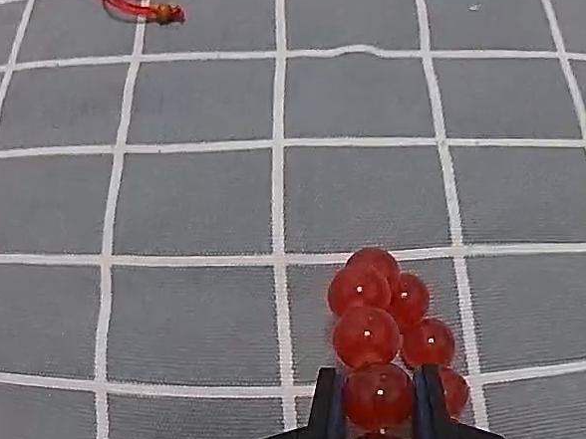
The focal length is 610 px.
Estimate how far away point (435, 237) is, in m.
0.172
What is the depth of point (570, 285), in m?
0.169
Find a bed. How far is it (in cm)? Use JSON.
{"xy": [181, 148], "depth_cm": 17.7}
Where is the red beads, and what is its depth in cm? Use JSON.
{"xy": [381, 347], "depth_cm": 13.0}
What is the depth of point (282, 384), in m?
0.151
